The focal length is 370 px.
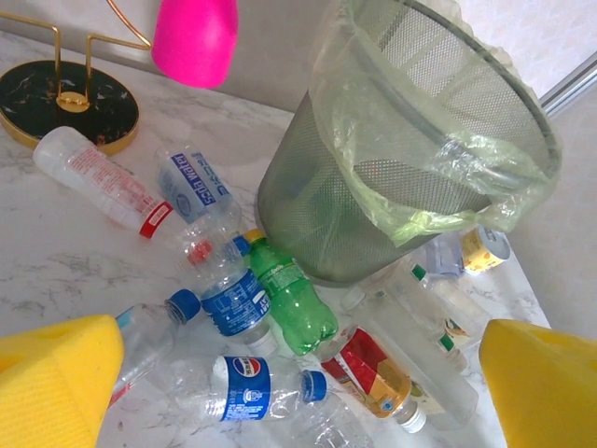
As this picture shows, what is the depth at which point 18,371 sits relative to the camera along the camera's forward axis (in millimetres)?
65

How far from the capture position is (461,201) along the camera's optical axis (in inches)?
11.61

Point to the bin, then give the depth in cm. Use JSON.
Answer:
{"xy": [312, 201], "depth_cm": 38.9}

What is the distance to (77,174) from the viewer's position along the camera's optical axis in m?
0.373

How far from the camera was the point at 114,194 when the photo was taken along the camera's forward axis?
38.0 centimetres

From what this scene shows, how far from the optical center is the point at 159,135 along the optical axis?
0.512 meters

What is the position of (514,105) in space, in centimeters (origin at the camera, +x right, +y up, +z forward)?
(25.5, 13.8, 42.4)

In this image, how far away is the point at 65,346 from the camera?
0.245ft

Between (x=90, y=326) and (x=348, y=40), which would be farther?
(x=348, y=40)

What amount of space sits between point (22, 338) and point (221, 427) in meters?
0.328

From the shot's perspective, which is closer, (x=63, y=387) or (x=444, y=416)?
(x=63, y=387)

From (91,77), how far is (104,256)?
25.9 cm

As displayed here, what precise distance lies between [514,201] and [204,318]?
322 millimetres

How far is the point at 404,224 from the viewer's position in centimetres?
34.0

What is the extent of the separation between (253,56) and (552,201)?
689mm

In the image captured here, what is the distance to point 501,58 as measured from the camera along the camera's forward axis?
435 mm

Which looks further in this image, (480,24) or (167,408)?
(480,24)

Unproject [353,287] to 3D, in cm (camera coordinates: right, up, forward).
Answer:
(7.6, -8.8, 50.1)
